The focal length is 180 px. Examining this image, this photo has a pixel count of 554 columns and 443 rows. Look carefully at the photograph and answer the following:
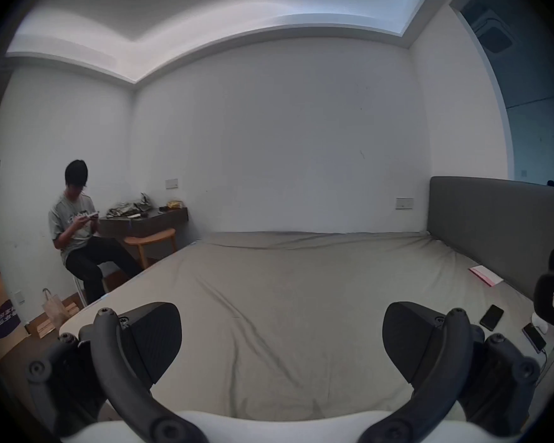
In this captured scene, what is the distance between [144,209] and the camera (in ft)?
5.056

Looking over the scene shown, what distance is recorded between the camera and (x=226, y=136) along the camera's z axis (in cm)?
143.0

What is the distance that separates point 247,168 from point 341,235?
3.103ft

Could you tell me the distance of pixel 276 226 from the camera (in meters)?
1.520

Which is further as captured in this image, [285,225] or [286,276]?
[285,225]

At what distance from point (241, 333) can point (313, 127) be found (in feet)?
4.650

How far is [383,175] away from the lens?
4.127 ft

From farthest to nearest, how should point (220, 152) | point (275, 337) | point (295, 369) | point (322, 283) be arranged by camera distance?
point (220, 152) > point (322, 283) > point (275, 337) > point (295, 369)

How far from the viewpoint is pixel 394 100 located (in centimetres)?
107.8

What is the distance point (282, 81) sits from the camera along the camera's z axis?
1234mm

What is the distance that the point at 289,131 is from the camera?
132.7 cm

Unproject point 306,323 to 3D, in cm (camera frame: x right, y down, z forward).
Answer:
(9.4, 33.4, 52.4)

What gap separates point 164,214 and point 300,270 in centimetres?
121.8

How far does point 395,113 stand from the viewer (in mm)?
1109

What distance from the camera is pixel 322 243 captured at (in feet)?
4.022

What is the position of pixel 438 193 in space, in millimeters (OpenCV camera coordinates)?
(1281, -216, 1035)

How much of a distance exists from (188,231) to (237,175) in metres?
0.801

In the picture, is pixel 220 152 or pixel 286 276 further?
pixel 220 152

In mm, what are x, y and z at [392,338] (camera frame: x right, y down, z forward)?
(57, 59, 65)

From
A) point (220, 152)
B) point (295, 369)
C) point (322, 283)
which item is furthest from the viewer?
point (220, 152)

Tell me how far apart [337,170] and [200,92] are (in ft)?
4.986

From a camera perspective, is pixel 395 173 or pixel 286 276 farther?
pixel 395 173

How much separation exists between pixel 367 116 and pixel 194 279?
5.417 ft
